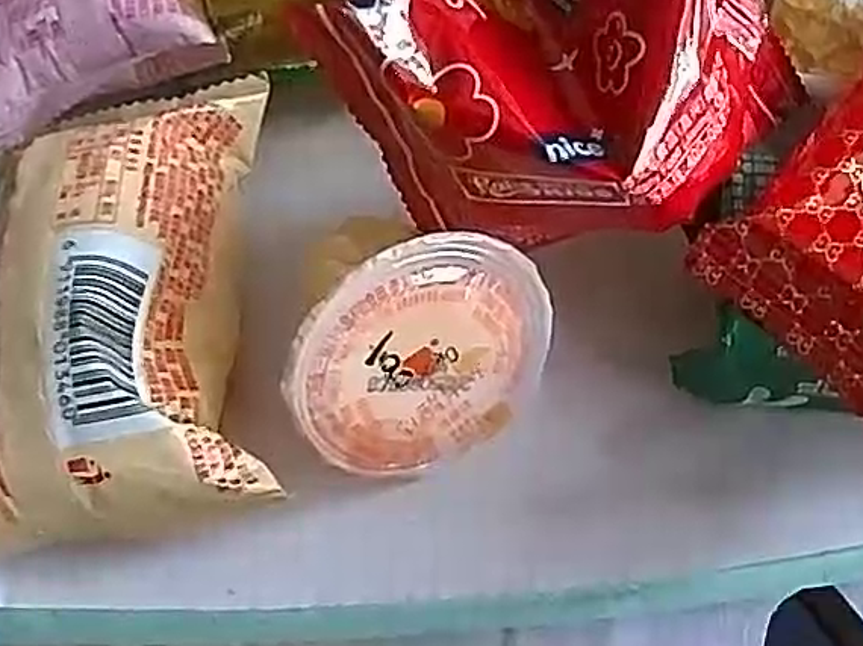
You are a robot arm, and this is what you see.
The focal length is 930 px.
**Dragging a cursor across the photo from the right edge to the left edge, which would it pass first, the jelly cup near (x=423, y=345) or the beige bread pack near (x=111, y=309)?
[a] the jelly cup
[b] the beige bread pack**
a

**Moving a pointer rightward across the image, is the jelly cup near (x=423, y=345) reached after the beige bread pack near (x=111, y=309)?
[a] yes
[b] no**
a

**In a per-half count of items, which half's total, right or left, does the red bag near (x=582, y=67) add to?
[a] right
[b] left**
a

